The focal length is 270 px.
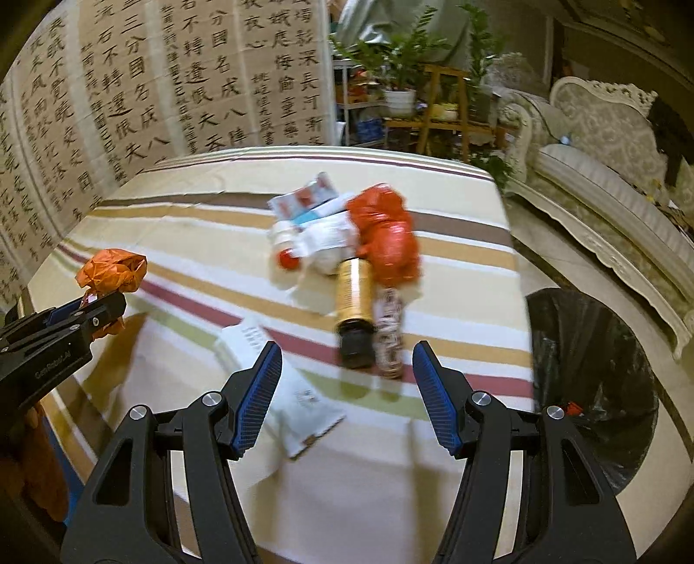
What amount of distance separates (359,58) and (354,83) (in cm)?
31.5

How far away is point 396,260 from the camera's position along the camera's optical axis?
0.177 meters

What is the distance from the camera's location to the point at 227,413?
71 mm

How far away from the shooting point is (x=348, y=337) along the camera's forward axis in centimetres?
14.4

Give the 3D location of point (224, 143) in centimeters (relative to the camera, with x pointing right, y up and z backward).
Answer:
(-46.5, 51.1, -83.3)

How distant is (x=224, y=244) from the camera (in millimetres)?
237

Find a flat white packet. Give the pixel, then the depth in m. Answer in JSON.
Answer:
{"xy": [299, 391], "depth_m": 0.139}

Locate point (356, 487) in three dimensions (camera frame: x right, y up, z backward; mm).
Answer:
(4, -100, -102)

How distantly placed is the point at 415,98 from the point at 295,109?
559mm

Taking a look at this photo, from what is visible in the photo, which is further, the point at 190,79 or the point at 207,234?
the point at 190,79

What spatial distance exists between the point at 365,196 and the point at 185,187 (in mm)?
318

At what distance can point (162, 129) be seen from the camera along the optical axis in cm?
65.6

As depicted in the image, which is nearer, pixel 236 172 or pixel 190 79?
pixel 236 172

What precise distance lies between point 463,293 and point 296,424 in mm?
141

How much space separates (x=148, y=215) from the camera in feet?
0.990

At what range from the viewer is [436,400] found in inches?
3.29

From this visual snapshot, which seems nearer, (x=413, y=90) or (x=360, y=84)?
(x=413, y=90)

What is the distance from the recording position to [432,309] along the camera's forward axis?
0.174 meters
